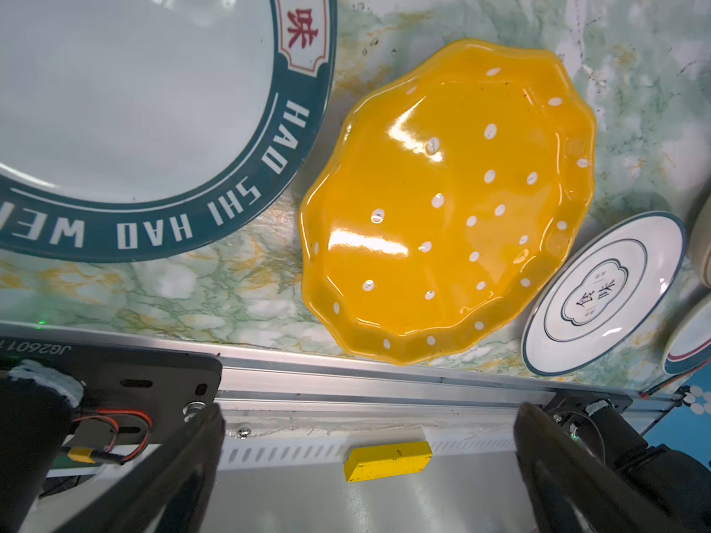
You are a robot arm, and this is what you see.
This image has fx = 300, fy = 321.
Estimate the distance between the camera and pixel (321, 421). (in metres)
0.278 m

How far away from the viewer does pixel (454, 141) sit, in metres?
0.168 m

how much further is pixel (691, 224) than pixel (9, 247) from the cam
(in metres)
0.171 m

